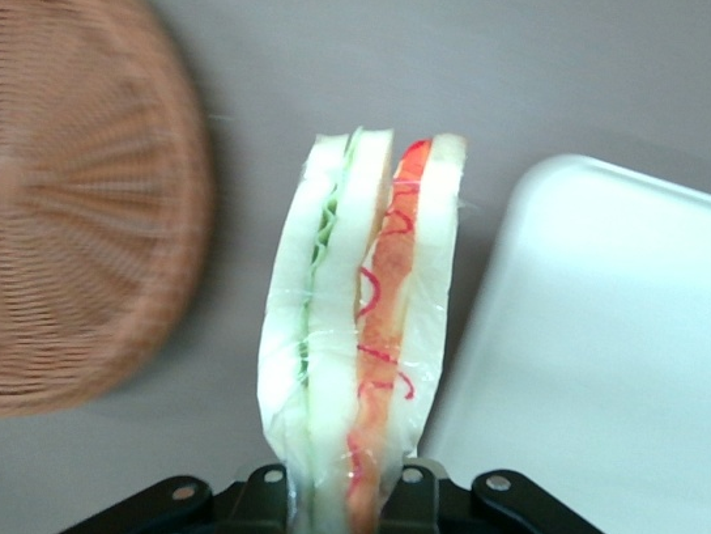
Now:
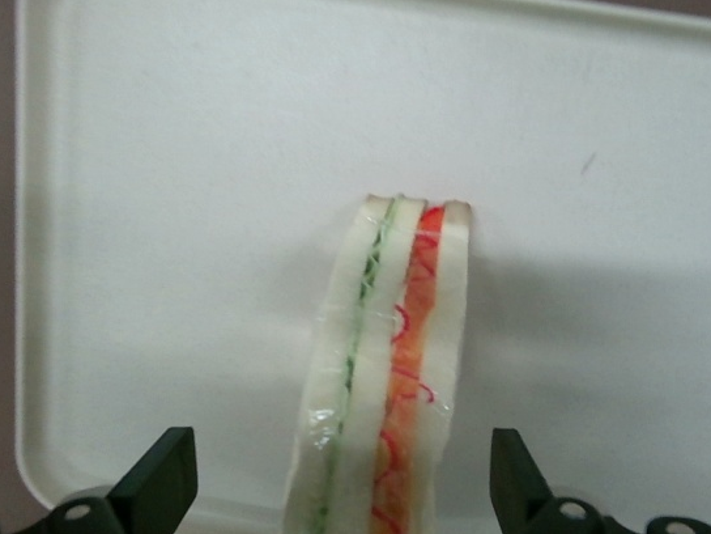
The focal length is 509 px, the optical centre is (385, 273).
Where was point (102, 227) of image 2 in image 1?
[515, 335]
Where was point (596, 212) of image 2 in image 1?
out of view
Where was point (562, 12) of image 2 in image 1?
out of view
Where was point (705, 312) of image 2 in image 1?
out of view
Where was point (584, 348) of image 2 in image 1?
out of view
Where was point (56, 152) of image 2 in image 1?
[496, 280]
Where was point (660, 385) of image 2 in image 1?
out of view
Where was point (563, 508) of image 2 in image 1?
on the gripper
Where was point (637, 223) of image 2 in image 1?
out of view
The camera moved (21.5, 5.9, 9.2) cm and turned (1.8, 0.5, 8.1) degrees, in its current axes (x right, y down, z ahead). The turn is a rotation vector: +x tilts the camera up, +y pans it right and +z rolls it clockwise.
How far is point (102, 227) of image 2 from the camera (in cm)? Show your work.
Match in image 1: (515, 335)
Lens distortion: small
With the camera's turn undone = (515, 335) rotated by (-1.8, -0.5, -8.1) degrees = (519, 332)
Shift in x = 519 − 102 = 417 px
Pixels from centre = 519 − 385 = 134 px
Depth = (focal length × move right − pixels from centre × move ahead) / shift = (509 × 21.5 − 134 × 9.2) / 417 = (10943.5 − 1232.8) / 417 = 9710.7 / 417 = 23.3 cm
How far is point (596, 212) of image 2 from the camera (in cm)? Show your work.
Match in image 1: out of view, so can't triangulate
Depth ≈ 21.3 cm
